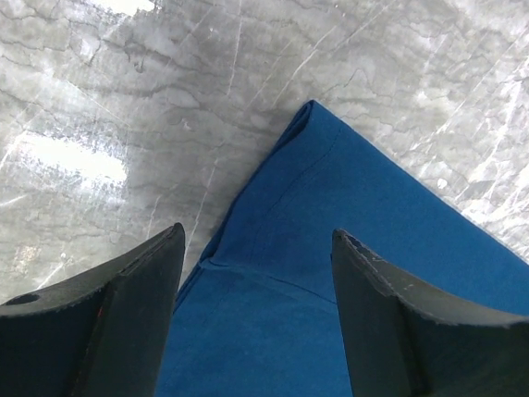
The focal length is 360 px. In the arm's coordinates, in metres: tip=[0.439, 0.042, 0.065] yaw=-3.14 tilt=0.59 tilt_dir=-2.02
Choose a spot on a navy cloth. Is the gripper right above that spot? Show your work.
Navy cloth: pixel (255, 345)
Going straight down, the gripper lands at: (236, 196)
Offset right in the picture ≈ 0.012 m
Offset up in the picture ≈ -0.111 m
Picture right, in the arm's axes = (cos(yaw), sin(yaw)) = (cos(-3.14), sin(-3.14)) = (-1.000, -0.002)
Picture up, in the arm's axes = (-sin(yaw), cos(yaw)) = (0.002, -1.000)
Move = offset right * picture right + offset up * picture up = 0.012 * (-1.000, -0.002) + (-0.111) * (0.002, -1.000) = (-0.012, 0.111) m
Goal = tip + move = (0.439, 0.042) + (-0.012, 0.111) = (0.427, 0.153) m
Distance to move = sqrt((-0.012)^2 + 0.111^2) = 0.112 m
Lined up (within 0.02 m)? 0.112 >= 0.02, so no
